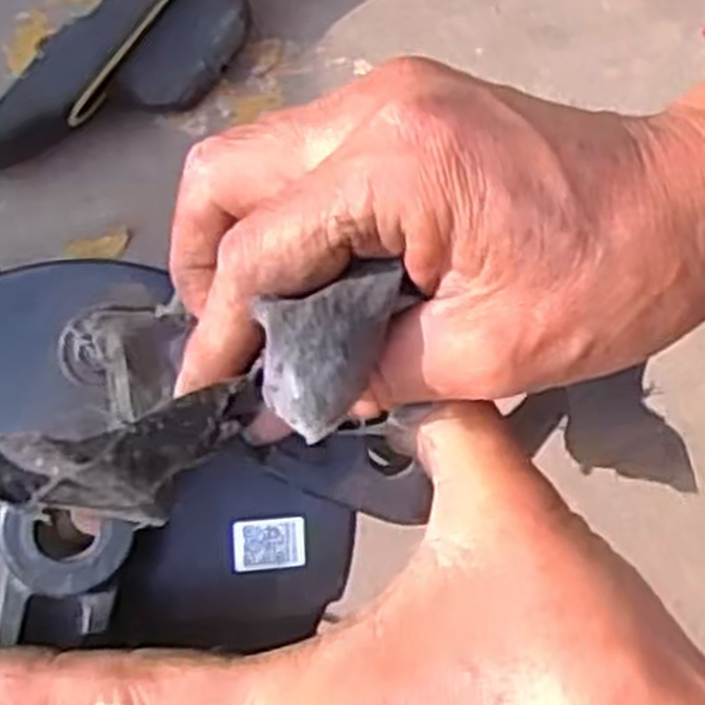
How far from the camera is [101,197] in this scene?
0.775 meters

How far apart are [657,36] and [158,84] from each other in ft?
1.247

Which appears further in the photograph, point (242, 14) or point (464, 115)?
point (242, 14)

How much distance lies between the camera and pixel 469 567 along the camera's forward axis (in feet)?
0.748

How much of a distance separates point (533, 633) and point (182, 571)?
0.097 meters

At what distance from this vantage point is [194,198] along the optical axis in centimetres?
24.2

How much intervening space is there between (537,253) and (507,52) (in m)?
0.599

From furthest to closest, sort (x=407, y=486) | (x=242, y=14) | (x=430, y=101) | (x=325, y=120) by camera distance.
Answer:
1. (x=242, y=14)
2. (x=407, y=486)
3. (x=325, y=120)
4. (x=430, y=101)

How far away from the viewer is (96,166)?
2.567 feet

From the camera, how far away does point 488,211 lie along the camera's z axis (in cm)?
20.9

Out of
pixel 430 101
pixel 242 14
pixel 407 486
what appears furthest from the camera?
pixel 242 14

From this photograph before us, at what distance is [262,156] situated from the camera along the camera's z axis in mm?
236

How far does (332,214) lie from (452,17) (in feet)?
2.030

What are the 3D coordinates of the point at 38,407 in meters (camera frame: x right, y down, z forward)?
(-0.077, 0.013, 0.268)

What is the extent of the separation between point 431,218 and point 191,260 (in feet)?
0.213

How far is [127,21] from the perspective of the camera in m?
0.730

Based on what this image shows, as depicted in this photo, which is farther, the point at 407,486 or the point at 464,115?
the point at 407,486

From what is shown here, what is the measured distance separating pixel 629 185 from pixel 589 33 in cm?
60.1

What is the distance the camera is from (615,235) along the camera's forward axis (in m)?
0.215

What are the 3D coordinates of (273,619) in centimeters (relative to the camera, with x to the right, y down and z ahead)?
(-1.9, 6.7, 27.2)

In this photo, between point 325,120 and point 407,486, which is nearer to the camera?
point 325,120

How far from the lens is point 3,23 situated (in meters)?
0.849

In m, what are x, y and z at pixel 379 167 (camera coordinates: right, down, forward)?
(0.006, -0.038, 0.210)
